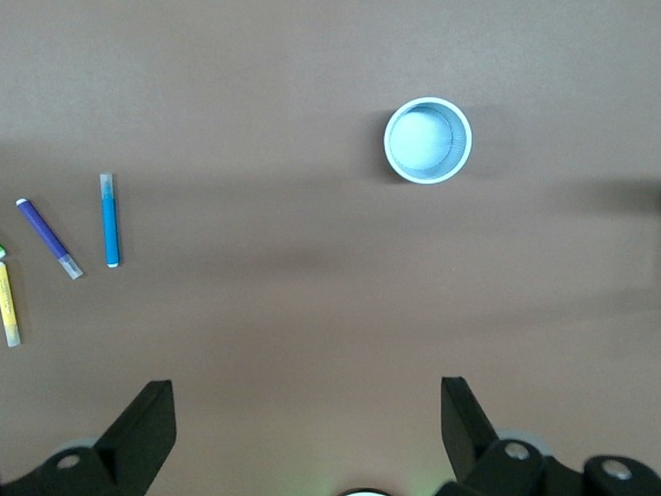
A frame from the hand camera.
Sideways adjustment for the blue cup at 428,140? [millimetres]
right by 126 millimetres

Along the gripper's pointing direction, how far is the fingertip plane from the blue cup at 428,140? [millimetres]
roughly 412 millimetres

